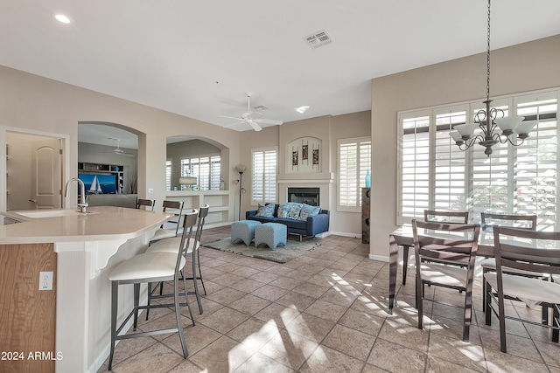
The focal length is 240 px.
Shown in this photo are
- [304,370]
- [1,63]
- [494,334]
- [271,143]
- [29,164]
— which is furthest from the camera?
[271,143]

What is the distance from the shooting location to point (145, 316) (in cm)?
235

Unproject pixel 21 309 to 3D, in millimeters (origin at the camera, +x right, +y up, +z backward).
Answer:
(-1535, -732, -1439)

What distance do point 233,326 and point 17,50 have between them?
4595 mm

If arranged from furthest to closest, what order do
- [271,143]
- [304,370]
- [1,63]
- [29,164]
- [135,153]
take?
[135,153] → [271,143] → [29,164] → [1,63] → [304,370]

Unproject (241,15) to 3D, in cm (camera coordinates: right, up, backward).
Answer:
(-42, 189, -267)

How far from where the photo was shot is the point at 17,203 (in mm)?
4977

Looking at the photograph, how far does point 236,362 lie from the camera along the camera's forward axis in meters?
1.73

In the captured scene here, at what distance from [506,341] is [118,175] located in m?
12.7

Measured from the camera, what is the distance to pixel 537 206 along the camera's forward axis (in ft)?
10.1

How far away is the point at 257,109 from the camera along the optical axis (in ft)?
19.0

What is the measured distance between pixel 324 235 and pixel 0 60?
6668mm

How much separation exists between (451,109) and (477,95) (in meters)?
0.33

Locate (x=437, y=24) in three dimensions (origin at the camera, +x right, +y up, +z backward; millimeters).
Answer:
(1824, 1880, -2816)

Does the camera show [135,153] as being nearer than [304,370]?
No

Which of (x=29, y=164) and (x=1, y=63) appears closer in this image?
(x=1, y=63)

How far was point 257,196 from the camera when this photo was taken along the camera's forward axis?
780cm

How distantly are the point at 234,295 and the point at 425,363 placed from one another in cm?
190

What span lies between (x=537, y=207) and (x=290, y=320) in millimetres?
3413

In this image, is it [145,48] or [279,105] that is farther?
[279,105]

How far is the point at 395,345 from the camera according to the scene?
6.35 ft

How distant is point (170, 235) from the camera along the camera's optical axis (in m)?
3.03

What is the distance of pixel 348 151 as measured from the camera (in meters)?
6.23
